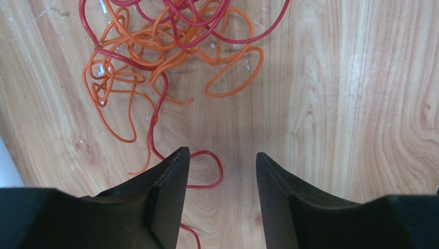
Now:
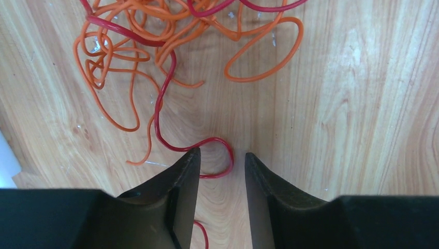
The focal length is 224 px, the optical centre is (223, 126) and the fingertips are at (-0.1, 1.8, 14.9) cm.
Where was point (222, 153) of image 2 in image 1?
[210, 162]
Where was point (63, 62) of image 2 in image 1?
[70, 85]
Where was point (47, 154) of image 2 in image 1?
[50, 169]
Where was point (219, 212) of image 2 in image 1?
[209, 219]
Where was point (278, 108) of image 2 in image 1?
[255, 120]
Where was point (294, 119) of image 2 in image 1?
[269, 129]
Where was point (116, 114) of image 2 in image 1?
[115, 129]
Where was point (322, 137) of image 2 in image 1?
[294, 145]
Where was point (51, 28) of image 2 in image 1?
[62, 57]
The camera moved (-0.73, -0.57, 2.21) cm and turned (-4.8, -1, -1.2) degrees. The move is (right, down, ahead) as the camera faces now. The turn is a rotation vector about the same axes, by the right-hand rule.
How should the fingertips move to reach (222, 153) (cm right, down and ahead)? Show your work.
Match in image 1: (210, 162)
Lens distortion: small
With the camera's turn undone = (210, 162) rotated by (4.8, 1, 1.2) degrees = (213, 143)
Disparity in y = 143 - 153 = -10 px
Pixels from centre = 143 - 126 = 17 px
Depth = (focal length · move down - pixels from centre · move ahead) / disparity = (224 · (-0.57) - 17 · 2.21) / (-10) = (-127.68 - 37.57) / (-10) = -165.25 / (-10) = 16.5 cm
Right of the camera = (x - centre x) · depth / focal length = (222 - 223) · 16.5 / 224 = -0.1 cm
Down from the camera = (y - centre y) · depth / focal length = (153 - 126) · 16.5 / 224 = 2.0 cm
Offset = (right, down, depth) - fingertips = (-0.1, 2.0, 16.5) - (-0.1, 1.8, 14.9) = (0.0, 0.2, 1.6) cm
Between the fingers? maybe
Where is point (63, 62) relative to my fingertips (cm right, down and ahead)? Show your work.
Match in image 1: (70, 85)
Lens distortion: small
With the camera's turn undone = (70, 85) rotated by (4.8, 1, 1.2) degrees = (74, 63)
Disparity in x = 74 - 63 = 11 px
Pixels from centre = 74 - 223 = -149 px
Depth = (focal length · move right - pixels from centre · move ahead) / disparity = (224 · (-0.73) - (-149) · 2.21) / 11 = (-163.52 - (-329.29)) / 11 = 165.77 / 11 = 15.1 cm
Right of the camera ≈ -11.0 cm
Down from the camera ≈ -4.4 cm
Offset = (right, down, depth) - fingertips = (-11.0, -4.4, 15.1) - (-0.1, 1.8, 14.9) = (-10.9, -6.2, 0.2) cm
Between the fingers? no
